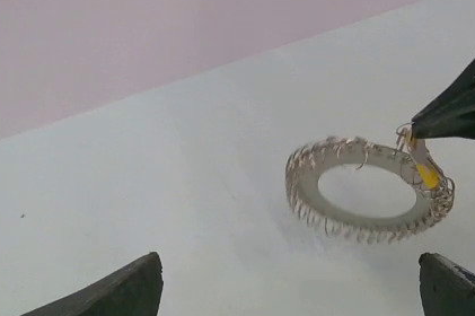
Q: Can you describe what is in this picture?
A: A grey ring edged with many small hook-like pieces and a bit of yellow appears over a pale surface, with dark gripper parts at the edges of the view.
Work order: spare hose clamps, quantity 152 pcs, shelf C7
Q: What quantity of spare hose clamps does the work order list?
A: 152 pcs
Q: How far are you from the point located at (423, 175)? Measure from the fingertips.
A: The distance from the fingertips to the point located at (423, 175) is 20.1 cm.
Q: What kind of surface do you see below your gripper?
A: It is a plain, pale, whitish surface with a pinkish area beyond it.
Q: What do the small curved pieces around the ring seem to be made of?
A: They look like they are made of thin metal.
